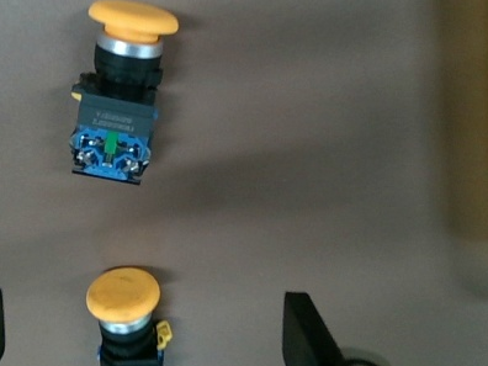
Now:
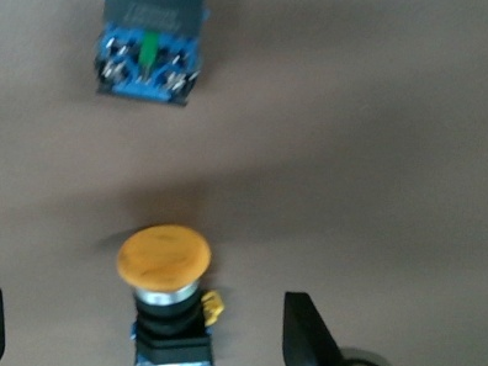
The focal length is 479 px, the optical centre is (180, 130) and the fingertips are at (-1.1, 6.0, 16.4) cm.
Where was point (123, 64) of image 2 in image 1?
[92, 152]
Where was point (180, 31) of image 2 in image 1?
[134, 132]
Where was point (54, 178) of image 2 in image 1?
[37, 230]
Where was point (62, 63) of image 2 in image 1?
[47, 142]
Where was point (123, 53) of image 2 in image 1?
[92, 145]
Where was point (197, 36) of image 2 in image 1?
[147, 135]
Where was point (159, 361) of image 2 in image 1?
out of view
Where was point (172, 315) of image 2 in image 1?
[129, 341]
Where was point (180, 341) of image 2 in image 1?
[135, 362]
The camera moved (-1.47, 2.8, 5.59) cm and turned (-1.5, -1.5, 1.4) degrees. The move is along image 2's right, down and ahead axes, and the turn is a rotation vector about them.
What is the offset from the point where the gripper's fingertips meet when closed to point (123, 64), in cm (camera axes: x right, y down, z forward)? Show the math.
In image 1: (92, 152)
Lens distortion: small
With the camera's turn undone = (92, 152) rotated by (1.5, 1.5, -1.4) degrees = (105, 141)
Parallax in y = 141 - 64 = 77 px
Pixels from centre = 141 - 130 = 11 px
Depth = (focal length * move down - pixels from centre * move ahead) / parallax = (479 * 2.8 - 11 * 5.59) / 77 = (1341.2 - 61.49) / 77 = 1279.71 / 77 = 16.6 cm
Right of the camera = (x - centre x) * depth / focal length = (123 - 180) * 16.6 / 479 = -2.0 cm
Down from the camera = (y - centre y) * depth / focal length = (64 - 130) * 16.6 / 479 = -2.3 cm
Offset = (right, down, depth) - fingertips = (-2.0, -2.3, 16.6) - (-1.1, 6.0, 16.4) = (-0.9, -8.3, 0.2) cm
If I closed now, would that point be between the fingertips? no
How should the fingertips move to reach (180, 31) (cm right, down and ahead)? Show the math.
In image 1: (134, 132)
Lens distortion: small
With the camera's turn undone = (134, 132) rotated by (1.5, 1.5, -1.4) degrees = (147, 120)
Parallax in y = 120 - 31 = 89 px
Pixels from centre = 120 - 130 = -10 px
Depth = (focal length * move down - pixels from centre * move ahead) / parallax = (479 * 2.8 - (-10) * 5.59) / 89 = (1341.2 - (-55.9)) / 89 = 1397.1 / 89 = 15.7 cm
Right of the camera = (x - centre x) * depth / focal length = (180 - 180) * 15.7 / 479 = 0.0 cm
Down from the camera = (y - centre y) * depth / focal length = (31 - 130) * 15.7 / 479 = -3.2 cm
Offset = (right, down, depth) - fingertips = (0.0, -3.2, 15.7) - (-1.1, 6.0, 16.4) = (1.1, -9.2, -0.7) cm
If I closed now, would that point be between the fingertips? no
